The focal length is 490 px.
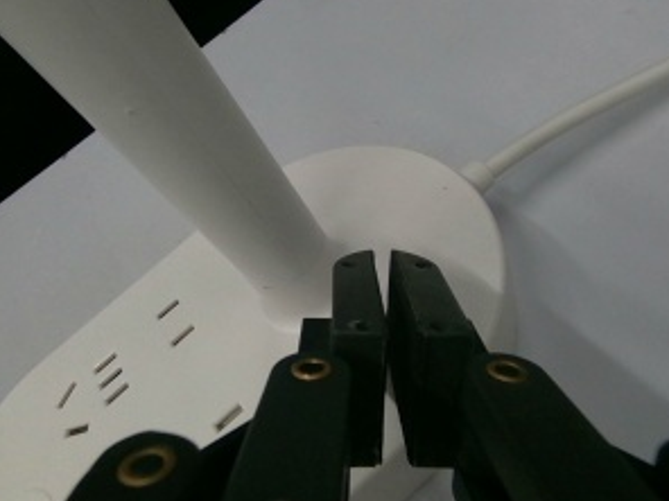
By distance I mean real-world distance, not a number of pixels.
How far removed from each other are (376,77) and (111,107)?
176 millimetres

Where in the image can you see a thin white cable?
[643,86]

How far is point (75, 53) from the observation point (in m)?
0.068

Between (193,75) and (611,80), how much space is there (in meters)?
0.161

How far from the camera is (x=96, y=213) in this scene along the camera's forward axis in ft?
0.846

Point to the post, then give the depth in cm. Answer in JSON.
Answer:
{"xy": [193, 154], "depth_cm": 8.5}

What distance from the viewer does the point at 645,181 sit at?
150 mm

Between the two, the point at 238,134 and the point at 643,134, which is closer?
the point at 238,134

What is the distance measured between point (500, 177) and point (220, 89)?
0.116 metres

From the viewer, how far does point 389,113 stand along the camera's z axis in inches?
8.42

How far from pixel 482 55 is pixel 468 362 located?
179 millimetres

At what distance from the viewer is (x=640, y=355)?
0.404 feet

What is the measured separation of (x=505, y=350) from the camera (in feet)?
0.344

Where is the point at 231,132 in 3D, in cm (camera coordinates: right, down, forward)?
(-1.8, -2.1, 8.8)

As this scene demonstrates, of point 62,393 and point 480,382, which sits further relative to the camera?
point 62,393

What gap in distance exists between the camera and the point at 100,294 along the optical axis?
0.713 ft

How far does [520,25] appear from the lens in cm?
21.3

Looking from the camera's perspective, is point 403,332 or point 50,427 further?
point 50,427

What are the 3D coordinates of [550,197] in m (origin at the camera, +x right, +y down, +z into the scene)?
(0.070, -0.017, 0.159)
